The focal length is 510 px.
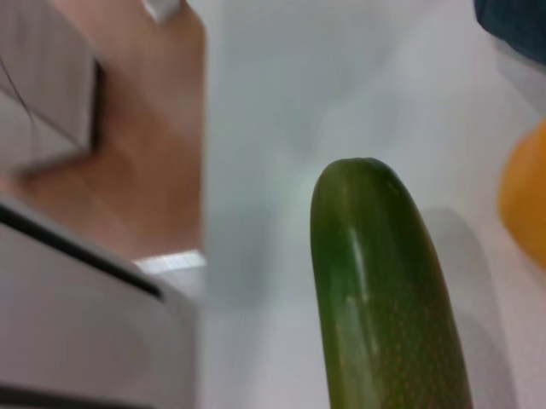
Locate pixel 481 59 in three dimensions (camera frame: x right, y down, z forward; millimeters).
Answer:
(115, -83, 295)

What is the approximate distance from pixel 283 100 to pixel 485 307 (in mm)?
172

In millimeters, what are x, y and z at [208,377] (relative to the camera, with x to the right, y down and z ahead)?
(-39, 94, 286)

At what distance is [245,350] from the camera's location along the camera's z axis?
0.282m

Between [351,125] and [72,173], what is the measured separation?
1403 mm

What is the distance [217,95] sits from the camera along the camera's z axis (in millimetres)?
352

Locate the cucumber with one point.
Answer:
(384,298)

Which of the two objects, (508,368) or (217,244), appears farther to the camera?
(217,244)

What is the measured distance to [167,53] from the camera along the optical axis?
1574 mm

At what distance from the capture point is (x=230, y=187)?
0.324 meters

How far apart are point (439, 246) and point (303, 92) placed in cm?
13.1

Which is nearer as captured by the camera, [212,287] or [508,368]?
[508,368]

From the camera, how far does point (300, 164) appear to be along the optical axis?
1.024ft

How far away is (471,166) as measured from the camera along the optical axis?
0.275 metres

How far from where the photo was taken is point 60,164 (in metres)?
1.582

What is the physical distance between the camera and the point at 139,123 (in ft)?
4.996

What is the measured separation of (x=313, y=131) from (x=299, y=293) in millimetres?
100
